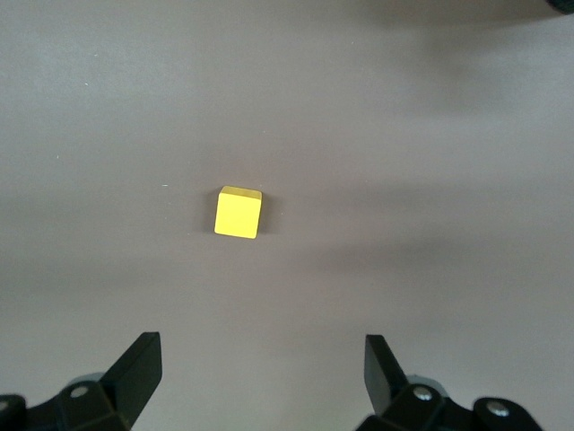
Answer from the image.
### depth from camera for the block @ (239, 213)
Roughly 40.3 cm from the viewpoint.

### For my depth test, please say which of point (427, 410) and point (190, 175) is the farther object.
Point (190, 175) is more distant.

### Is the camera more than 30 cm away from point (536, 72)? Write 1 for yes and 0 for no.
1

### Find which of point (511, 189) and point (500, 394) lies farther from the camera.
My answer is point (500, 394).

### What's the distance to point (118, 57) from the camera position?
Approximately 39.6 cm.

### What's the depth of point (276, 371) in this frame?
It's roughly 52.2 cm from the lens.

